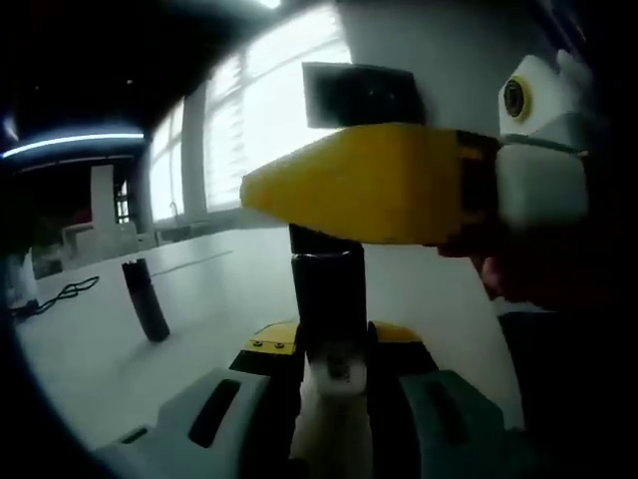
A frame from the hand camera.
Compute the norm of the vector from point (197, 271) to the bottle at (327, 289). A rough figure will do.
40 cm.
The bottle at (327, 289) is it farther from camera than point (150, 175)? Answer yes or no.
No.
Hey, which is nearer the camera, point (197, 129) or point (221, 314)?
Point (221, 314).
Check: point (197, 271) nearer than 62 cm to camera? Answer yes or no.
Yes.
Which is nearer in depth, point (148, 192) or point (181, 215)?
Point (181, 215).
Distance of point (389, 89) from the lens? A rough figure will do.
87 cm.
